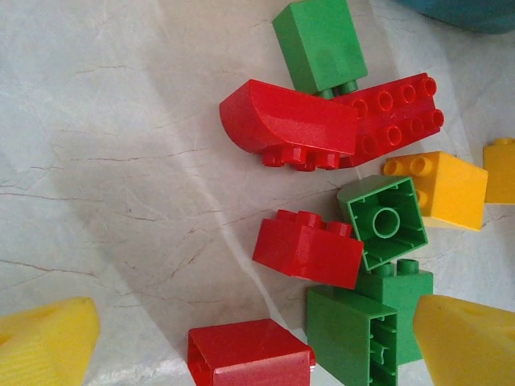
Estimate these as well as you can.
Input: To push the green brick at (315, 32) closer to the yellow brick at (500, 154), which way in the camera image should the gripper shove it, left or right?
[A] right
[B] left
Output: [A] right
Input: Which side of the gripper, from the camera's view, would an incorrect description put the yellow brick at (500, 154) on, right or left?
[A] right
[B] left
Output: [B] left
Input: If the only one of the red lego at (256, 353) and the yellow brick at (500, 154) left unmoved is the one nearest the lens, is the yellow brick at (500, 154) left unmoved?
[A] no
[B] yes
Output: [A] no
Input: Scrolling through this picture from its upper end, which of the red lego at (256, 353) or the yellow brick at (500, 154) do you come across first?
[A] the red lego
[B] the yellow brick
Output: [B] the yellow brick
Input: If the items were numbered upward starting from the bottom of the picture, which of the yellow brick at (500, 154) or the green brick at (315, 32) gets the larger number?
[A] the yellow brick
[B] the green brick
Output: [B] the green brick
